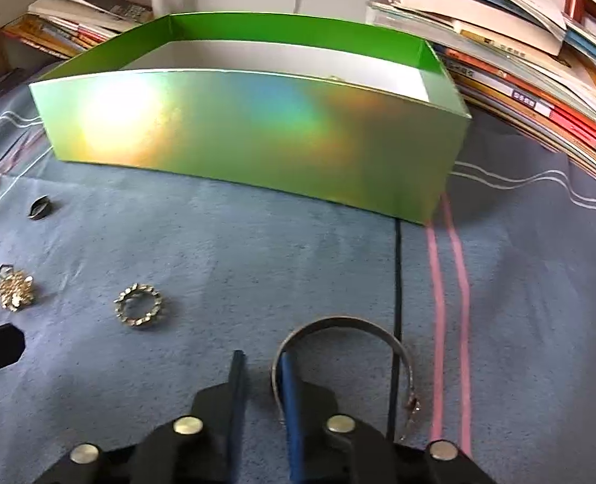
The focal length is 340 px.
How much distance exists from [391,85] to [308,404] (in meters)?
0.31

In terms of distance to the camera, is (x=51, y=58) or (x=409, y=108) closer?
(x=409, y=108)

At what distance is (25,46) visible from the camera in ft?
1.32

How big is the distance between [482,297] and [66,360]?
0.663ft

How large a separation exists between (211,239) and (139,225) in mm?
45

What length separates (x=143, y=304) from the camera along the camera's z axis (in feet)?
0.46

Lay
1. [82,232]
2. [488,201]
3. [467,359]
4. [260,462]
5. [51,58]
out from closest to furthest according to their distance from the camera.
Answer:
[260,462], [467,359], [82,232], [488,201], [51,58]

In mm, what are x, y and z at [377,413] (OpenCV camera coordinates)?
(32, 65, 116)

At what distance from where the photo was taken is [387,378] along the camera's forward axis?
126 mm

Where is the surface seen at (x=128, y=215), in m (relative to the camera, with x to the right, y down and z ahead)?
(-0.098, -0.017, 0.178)

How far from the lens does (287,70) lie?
1.030 feet

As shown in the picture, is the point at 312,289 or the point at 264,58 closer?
the point at 312,289

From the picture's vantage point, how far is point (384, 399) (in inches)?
4.72

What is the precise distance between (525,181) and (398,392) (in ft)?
0.69

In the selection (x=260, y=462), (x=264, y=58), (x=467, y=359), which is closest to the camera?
(x=260, y=462)

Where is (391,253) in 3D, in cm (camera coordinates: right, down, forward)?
(5.0, 0.5, 17.3)

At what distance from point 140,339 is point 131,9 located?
1.955 ft

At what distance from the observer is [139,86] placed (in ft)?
0.51

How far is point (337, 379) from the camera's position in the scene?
125mm

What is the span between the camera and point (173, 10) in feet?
1.54

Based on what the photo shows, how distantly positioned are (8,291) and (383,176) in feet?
0.67

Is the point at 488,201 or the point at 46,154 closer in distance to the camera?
the point at 488,201

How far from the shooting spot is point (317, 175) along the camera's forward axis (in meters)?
0.18
